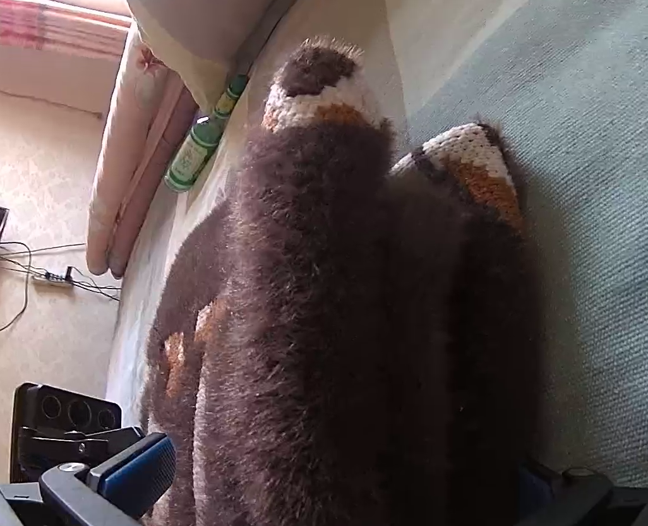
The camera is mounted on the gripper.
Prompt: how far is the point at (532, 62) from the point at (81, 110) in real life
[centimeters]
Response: 345.8 cm.

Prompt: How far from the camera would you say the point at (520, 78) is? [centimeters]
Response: 15.8 cm.

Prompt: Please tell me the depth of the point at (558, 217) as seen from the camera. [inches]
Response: 5.2 in.

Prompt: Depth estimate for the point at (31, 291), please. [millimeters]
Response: 2164 mm.

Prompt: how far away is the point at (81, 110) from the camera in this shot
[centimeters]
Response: 292.1 cm.

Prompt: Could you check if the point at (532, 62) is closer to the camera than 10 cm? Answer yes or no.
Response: No.

